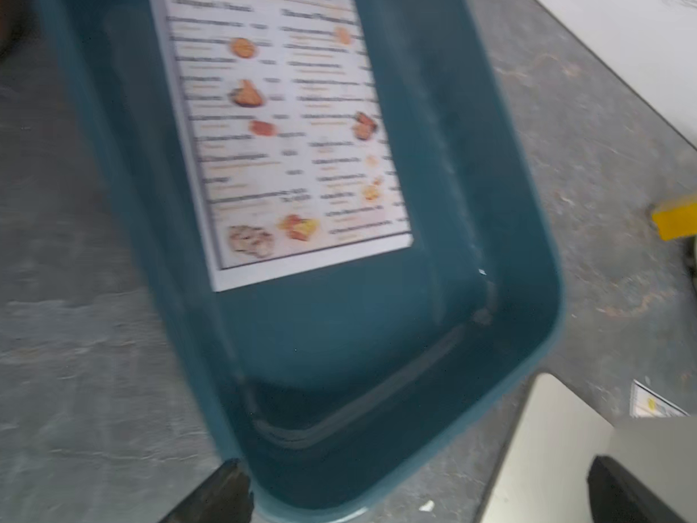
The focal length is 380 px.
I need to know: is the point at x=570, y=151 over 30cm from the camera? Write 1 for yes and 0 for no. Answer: 1
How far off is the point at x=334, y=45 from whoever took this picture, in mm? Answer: 295
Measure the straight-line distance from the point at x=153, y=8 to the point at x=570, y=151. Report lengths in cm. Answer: 40.7
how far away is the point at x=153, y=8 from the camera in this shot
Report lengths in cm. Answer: 25.4
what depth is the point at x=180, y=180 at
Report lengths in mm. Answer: 244
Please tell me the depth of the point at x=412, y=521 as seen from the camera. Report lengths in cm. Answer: 27.2
